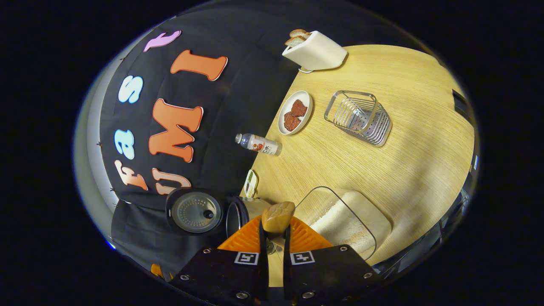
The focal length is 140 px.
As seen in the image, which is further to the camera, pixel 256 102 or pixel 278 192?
pixel 256 102

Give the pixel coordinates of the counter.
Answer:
(416,140)

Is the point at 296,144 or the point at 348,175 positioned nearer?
the point at 348,175

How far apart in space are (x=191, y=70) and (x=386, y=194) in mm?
863

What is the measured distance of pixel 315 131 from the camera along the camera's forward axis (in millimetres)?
400

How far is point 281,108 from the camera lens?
0.705m

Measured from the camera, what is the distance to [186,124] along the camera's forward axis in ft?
1.973

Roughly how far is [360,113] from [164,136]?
2.864ft

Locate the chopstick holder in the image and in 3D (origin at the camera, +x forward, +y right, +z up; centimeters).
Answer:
[359, 117], at (24.7, 18.7, 9.5)

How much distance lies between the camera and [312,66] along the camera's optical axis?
390mm

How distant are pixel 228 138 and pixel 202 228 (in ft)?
1.796

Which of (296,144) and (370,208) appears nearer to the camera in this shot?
(370,208)

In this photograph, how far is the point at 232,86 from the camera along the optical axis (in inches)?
22.80

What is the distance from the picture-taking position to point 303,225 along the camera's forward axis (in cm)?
11.1

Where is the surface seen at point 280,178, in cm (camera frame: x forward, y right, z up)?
(52.2, 2.6, -9.9)

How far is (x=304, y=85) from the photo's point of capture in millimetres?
521

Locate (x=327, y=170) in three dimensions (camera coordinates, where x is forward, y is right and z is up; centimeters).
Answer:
(32.4, 13.5, -4.3)

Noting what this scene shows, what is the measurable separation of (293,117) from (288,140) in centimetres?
10.8

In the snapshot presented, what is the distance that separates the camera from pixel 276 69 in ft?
1.933

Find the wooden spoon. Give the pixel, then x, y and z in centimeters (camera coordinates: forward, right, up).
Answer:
(278, 216), at (10.5, 0.4, -5.8)
